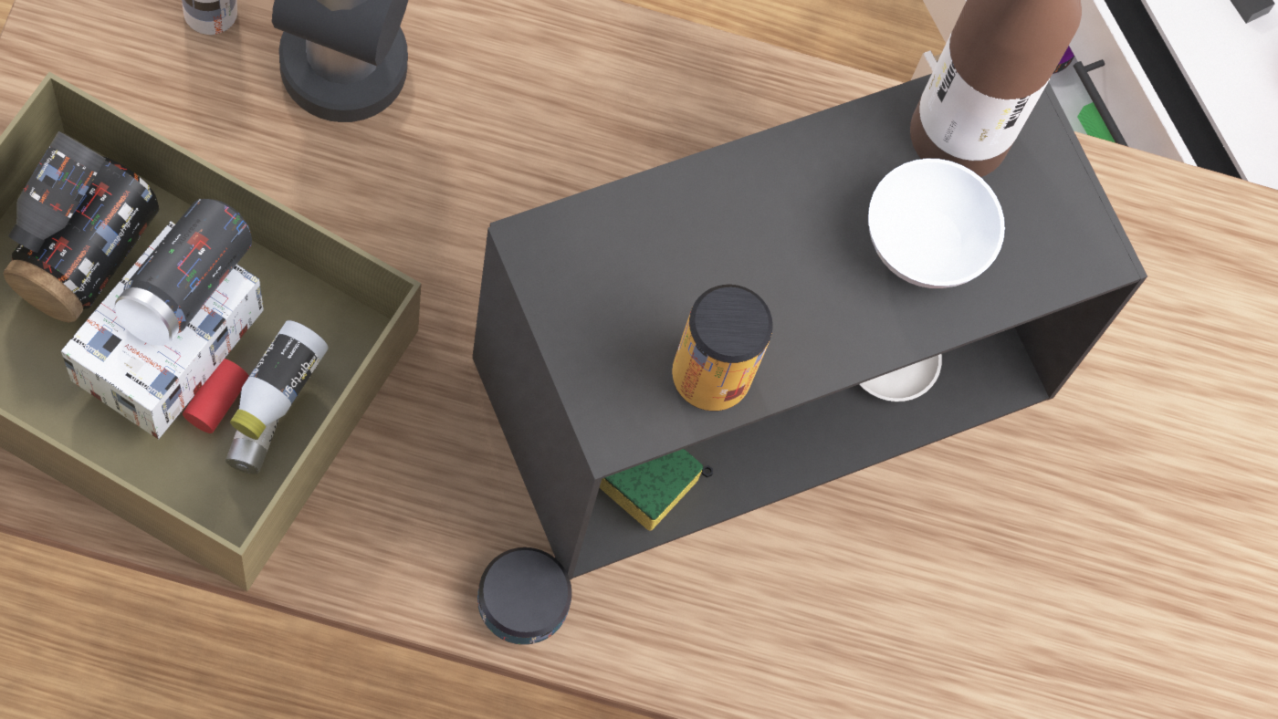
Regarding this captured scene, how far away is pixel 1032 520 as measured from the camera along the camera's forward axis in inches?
93.76

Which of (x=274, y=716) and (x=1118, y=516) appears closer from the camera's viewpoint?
(x=1118, y=516)

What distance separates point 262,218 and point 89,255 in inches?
6.35

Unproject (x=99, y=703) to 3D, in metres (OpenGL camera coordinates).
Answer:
(-0.676, -0.431, -3.128)

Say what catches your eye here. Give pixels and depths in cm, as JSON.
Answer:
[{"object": "can", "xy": [721, 347], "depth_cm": 194.2}]

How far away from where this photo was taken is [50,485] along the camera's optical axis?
90.27 inches

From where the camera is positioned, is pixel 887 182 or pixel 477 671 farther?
pixel 477 671

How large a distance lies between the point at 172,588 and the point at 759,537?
1108 millimetres

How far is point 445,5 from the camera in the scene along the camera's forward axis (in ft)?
8.23

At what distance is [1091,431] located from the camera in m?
2.42

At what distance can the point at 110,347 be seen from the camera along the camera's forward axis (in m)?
2.24

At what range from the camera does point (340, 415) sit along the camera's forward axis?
2.25 m

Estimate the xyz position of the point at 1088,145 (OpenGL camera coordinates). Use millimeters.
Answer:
(455, 217, -2529)

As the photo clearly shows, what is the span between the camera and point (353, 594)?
2.29 m

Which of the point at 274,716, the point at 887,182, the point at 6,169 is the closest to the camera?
the point at 887,182

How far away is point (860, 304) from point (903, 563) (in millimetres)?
353

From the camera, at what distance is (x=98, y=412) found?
7.608 ft

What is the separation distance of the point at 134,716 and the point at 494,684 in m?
0.45
